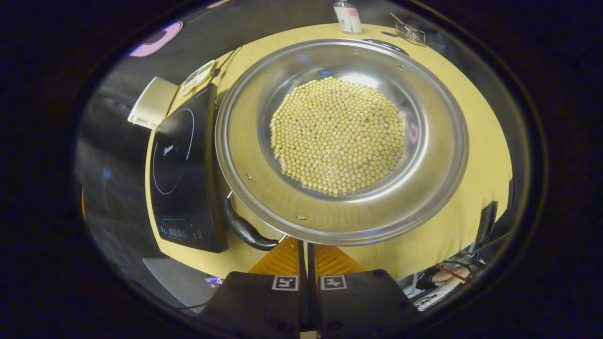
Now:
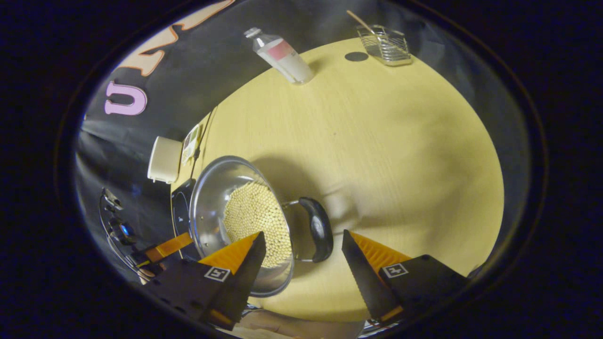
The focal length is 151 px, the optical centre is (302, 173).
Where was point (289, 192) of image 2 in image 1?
hidden
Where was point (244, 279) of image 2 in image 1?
on the gripper
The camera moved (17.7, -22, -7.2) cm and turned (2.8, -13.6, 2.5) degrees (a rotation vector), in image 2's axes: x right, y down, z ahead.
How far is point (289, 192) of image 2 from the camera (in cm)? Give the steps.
In image 1: hidden, so can't triangulate
Depth by eye ≈ 24.4 cm
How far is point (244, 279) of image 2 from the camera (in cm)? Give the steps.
In image 1: it moves with the camera, so can't triangulate
Depth by eye ≈ 7.2 cm
